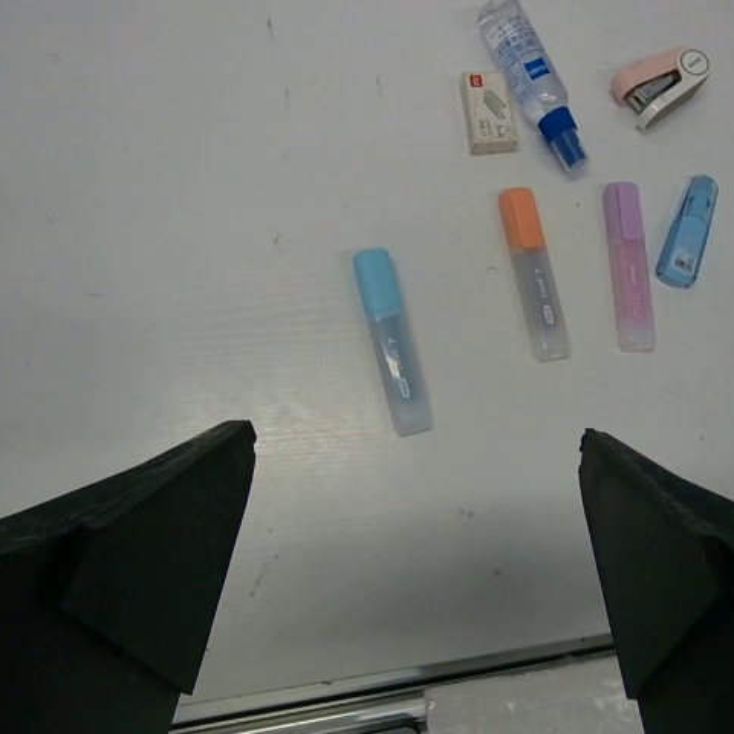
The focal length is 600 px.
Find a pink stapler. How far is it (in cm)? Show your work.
Position in the image: (659, 83)
Opposite edges: (629, 103), (700, 52)
Apparent span = √((700 − 629)² + (103 − 52)²) = 87 px
Actual span ≈ 6.0 cm
Distance = focal length × actual span ÷ apparent span = 600 × 6.0 ÷ 87 = 41.4 cm
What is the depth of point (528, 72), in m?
0.400
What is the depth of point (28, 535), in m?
0.077
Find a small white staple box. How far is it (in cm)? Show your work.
Position in the image: (490, 121)
Opposite edges: (483, 73), (495, 152)
Apparent span = √((495 − 483)² + (152 − 73)²) = 80 px
Actual span ≈ 5.6 cm
Distance = focal length × actual span ÷ apparent span = 600 × 5.6 ÷ 80 = 42.0 cm
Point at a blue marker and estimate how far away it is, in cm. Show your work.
Position in the image: (395, 350)
Opposite edges: (368, 249), (415, 431)
Apparent span = √((415 − 368)² + (431 − 249)²) = 188 px
Actual span ≈ 11.7 cm
Distance = focal length × actual span ÷ apparent span = 600 × 11.7 ÷ 188 = 37.3 cm
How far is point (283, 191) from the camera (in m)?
0.394
